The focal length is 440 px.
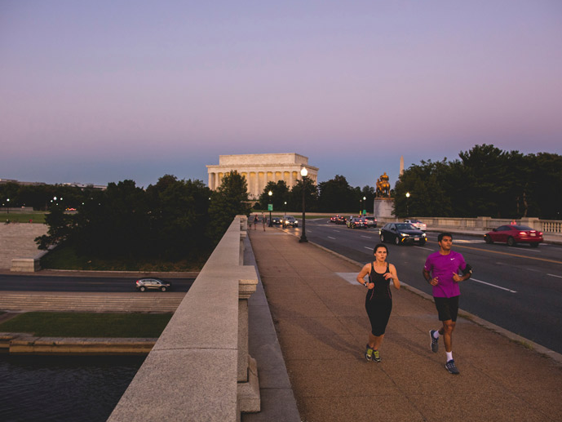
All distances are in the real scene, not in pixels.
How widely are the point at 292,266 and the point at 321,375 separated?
38.5 feet

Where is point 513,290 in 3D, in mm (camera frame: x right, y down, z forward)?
(7406, 2550, 13962)

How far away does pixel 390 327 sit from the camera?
853cm

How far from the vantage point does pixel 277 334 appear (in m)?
7.99

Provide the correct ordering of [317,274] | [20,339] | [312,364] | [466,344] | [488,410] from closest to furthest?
1. [488,410]
2. [312,364]
3. [466,344]
4. [317,274]
5. [20,339]

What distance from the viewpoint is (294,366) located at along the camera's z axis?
6.28m

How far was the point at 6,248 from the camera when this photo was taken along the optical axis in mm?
76663

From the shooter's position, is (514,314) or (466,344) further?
(514,314)

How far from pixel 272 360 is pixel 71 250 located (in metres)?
82.3

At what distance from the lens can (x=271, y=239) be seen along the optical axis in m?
33.8

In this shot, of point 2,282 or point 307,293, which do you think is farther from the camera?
point 2,282

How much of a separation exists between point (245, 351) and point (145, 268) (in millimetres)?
69875

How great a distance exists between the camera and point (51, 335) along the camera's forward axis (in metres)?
31.9

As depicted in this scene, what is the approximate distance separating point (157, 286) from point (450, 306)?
43.7 m

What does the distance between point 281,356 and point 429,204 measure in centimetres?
7381

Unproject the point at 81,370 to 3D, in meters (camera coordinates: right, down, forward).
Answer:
(-12.05, 9.65, 26.41)

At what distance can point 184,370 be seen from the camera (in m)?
2.84

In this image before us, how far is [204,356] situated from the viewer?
310 cm

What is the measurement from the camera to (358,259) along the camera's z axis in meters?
22.3

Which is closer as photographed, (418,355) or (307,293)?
(418,355)

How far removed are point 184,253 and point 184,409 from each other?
7466cm

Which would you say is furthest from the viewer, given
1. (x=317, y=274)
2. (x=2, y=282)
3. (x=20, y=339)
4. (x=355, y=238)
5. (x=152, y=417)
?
(x=2, y=282)

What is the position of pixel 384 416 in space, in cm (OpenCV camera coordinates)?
(112, 223, 476)
